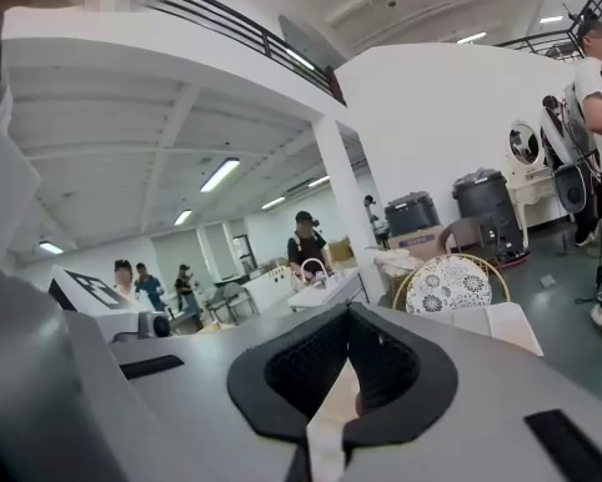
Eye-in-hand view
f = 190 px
Is the spot at pixel (192, 200) less than 8 m from the camera? Return JSON.
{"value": true}
Which of these is closer to the viewer: the spot at pixel (270, 50) or the spot at pixel (187, 226)? Return JSON.
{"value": "spot at pixel (270, 50)"}
From the camera's viewpoint, is the spot at pixel (387, 175) closer in than the spot at pixel (290, 175)? Return JSON.
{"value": true}
What depth does the camera see the spot at pixel (487, 189) at in m? Return JSON.
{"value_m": 1.19}
how far away is the spot at pixel (252, 124) from the camera in this shot
Answer in m. Return JSON.
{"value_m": 2.15}
Give an estimate of the distance between the spot at pixel (487, 189) and the spot at pixel (290, 175). Answer in m. Return JSON.
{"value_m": 4.10}
